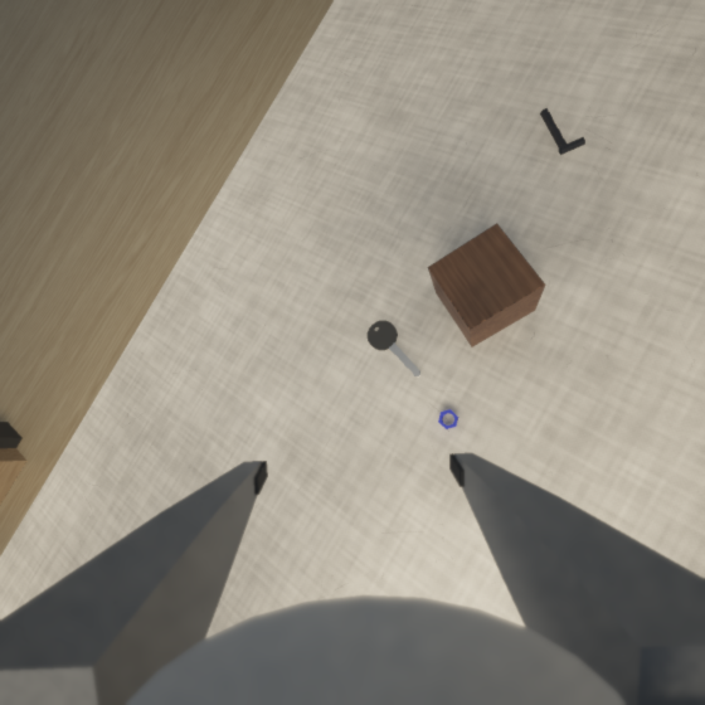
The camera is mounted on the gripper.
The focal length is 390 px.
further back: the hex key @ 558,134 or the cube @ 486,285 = hex key
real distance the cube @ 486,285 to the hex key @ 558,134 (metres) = 0.156
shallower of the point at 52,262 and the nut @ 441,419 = nut @ 441,419
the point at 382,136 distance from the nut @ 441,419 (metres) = 0.262
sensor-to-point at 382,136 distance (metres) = 0.362
